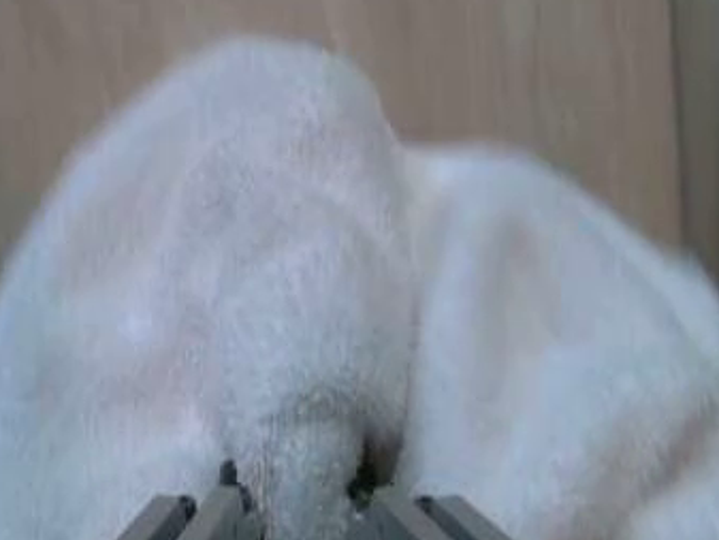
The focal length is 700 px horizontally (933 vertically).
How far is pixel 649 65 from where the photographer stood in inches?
14.25

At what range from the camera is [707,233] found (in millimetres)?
368

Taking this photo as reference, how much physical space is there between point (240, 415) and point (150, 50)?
15.6 centimetres

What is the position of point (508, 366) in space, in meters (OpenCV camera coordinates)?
(0.043, 0.021, 0.213)

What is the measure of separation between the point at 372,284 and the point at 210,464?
5.9cm

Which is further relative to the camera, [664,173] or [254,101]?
[664,173]

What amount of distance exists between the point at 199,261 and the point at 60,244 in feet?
0.159

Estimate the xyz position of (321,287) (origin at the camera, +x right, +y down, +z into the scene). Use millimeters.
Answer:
(-11, 3, 192)

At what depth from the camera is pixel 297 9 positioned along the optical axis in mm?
303

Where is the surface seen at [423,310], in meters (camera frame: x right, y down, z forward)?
(0.019, 0.009, 0.214)

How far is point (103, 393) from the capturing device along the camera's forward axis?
0.202 m

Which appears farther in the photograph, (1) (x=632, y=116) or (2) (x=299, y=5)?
(1) (x=632, y=116)

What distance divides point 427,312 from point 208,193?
0.073 metres

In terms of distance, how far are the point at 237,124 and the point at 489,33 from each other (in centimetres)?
16.1

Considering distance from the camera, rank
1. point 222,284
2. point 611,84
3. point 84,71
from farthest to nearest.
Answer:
point 611,84 > point 84,71 > point 222,284

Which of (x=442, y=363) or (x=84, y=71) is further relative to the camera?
(x=84, y=71)

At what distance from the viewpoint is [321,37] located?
1.014ft

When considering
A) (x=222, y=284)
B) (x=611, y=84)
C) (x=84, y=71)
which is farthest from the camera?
(x=611, y=84)

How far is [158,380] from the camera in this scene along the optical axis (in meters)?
0.202

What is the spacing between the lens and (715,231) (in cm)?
36.4

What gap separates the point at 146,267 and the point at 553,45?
0.725 feet

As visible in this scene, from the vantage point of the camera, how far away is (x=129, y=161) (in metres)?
0.220

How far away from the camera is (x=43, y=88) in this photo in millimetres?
277
